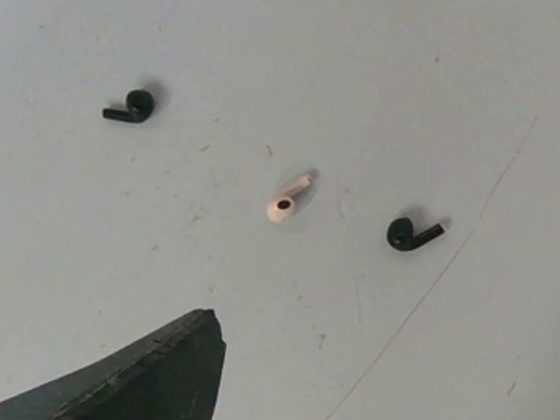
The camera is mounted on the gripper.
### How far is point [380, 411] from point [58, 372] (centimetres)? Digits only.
18.2

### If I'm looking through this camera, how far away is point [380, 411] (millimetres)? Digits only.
362

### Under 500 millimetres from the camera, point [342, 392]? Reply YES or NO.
YES

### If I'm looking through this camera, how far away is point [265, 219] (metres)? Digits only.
0.394

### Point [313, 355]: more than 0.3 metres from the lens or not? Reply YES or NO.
YES

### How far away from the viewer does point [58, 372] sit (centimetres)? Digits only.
41.1

